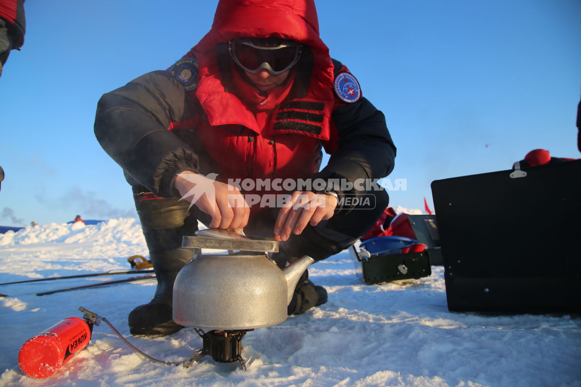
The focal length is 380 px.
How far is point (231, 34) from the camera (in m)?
1.078
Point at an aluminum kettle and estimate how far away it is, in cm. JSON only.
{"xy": [233, 283], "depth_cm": 71.3}
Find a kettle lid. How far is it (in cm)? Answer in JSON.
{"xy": [227, 241], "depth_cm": 72.5}
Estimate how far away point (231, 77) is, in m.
1.180
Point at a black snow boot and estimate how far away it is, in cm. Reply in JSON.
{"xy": [163, 260], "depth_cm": 120.8}
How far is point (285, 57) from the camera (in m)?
1.113
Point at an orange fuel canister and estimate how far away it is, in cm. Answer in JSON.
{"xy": [53, 347], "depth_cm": 74.5}
